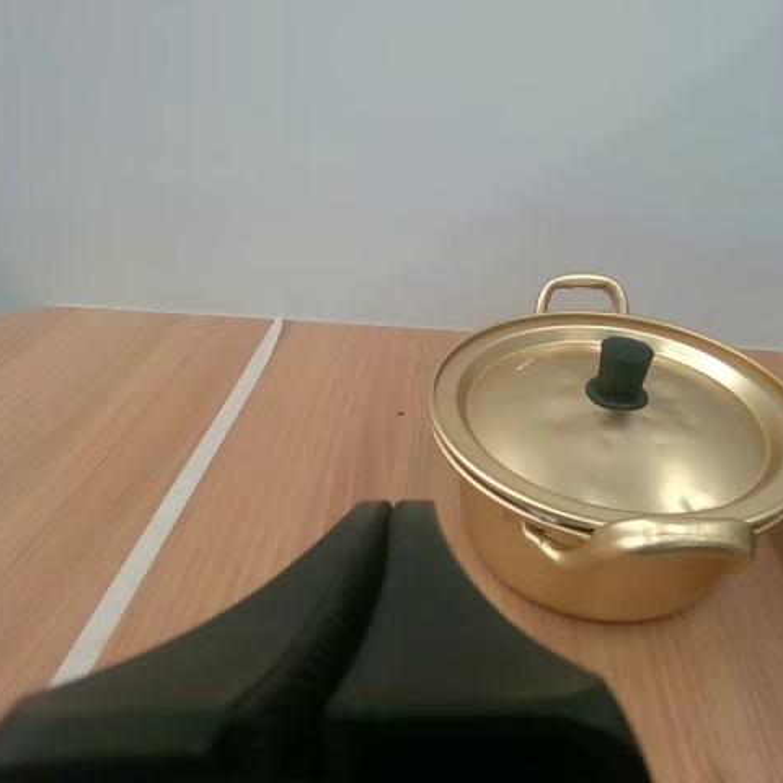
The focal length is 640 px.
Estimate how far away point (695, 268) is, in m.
0.47
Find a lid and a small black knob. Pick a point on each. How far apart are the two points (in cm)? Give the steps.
Lid: at (592, 416), depth: about 27.7 cm
Small black knob: at (617, 390), depth: about 28.2 cm
Offset in the image plane: about 1.6 cm
Depth offset = 28.2 - 27.7 = 0.5 cm
Distance = sqrt(offset in the image plane^2 + depth offset^2) = sqrt(1.6^2 + 0.5^2) = 1.7 cm
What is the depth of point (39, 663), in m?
0.24
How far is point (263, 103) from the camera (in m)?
0.41
